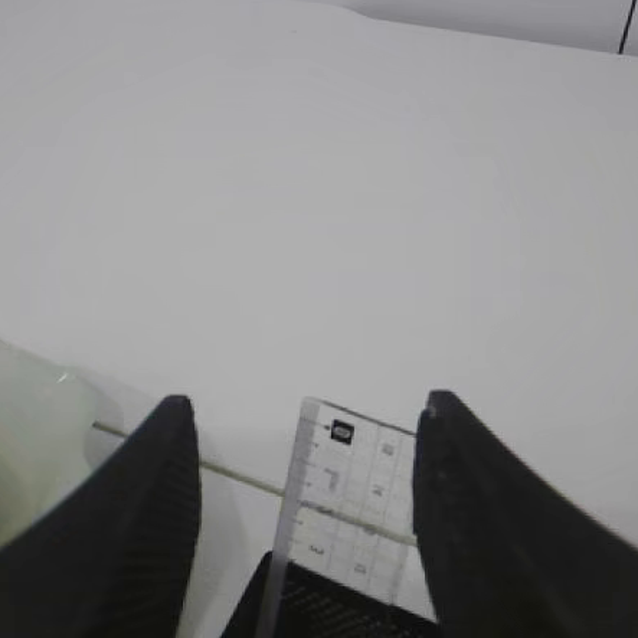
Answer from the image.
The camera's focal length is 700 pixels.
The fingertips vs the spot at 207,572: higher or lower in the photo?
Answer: Higher.
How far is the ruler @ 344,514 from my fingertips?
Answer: 1.9 inches.
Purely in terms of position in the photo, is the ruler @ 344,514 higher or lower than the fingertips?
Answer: Lower.
